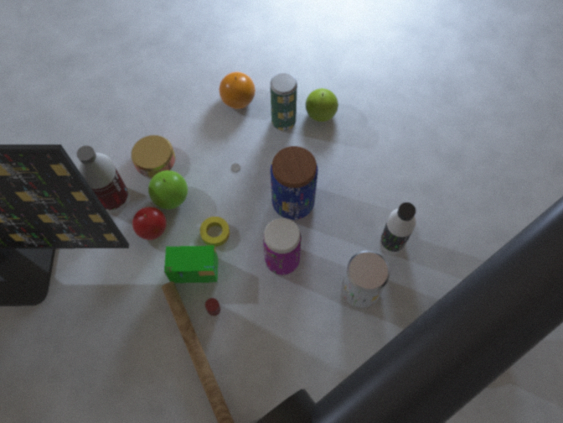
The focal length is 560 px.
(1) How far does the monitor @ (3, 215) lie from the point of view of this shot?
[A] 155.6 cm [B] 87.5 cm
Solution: B
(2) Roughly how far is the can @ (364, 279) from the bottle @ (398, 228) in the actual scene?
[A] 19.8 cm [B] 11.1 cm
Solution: B
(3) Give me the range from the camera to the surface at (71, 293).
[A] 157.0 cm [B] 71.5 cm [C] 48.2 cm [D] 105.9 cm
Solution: D
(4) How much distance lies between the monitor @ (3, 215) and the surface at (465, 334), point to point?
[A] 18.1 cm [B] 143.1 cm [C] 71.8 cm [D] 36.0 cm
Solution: C
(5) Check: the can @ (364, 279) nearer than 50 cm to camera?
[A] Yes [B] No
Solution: B
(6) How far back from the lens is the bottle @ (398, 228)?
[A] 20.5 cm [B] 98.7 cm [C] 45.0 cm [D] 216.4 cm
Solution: B
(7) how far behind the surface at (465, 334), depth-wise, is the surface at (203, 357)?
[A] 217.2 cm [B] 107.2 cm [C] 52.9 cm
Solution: C
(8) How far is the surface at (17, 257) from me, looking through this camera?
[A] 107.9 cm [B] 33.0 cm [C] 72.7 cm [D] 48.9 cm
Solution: A
